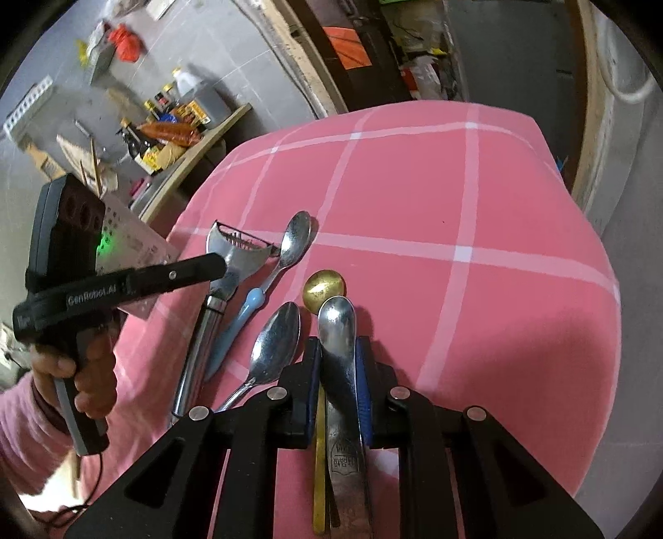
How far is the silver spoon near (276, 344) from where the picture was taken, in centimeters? Around 13.9 centimeters.
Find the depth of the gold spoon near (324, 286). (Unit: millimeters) Around 148 millimeters.
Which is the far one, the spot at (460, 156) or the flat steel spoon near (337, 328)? The spot at (460, 156).
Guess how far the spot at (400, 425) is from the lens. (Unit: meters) Around 0.068 meters.
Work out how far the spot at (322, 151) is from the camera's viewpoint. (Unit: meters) Around 0.212 meters.
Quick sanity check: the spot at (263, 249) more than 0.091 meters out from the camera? Yes.
